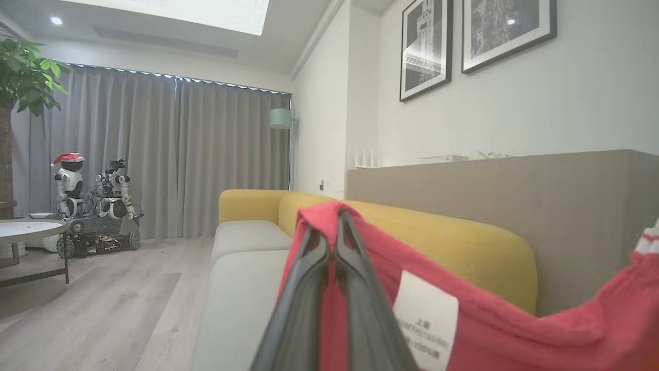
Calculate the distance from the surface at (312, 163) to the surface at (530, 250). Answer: 2.24m
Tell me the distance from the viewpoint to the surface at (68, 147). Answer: 2.81m
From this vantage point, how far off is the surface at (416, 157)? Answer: 1.60m
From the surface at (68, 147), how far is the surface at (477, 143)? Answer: 4.13m
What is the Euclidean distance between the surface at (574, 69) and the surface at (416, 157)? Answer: 0.85m
